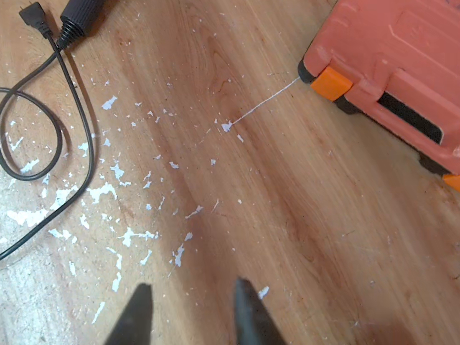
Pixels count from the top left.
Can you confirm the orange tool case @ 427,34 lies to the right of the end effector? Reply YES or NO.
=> YES
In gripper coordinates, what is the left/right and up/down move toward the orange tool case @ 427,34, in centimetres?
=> Right 27.5 centimetres and up 4.0 centimetres.
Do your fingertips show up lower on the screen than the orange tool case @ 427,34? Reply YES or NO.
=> YES.
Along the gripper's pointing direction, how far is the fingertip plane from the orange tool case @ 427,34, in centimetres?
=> Approx. 29.0 centimetres.
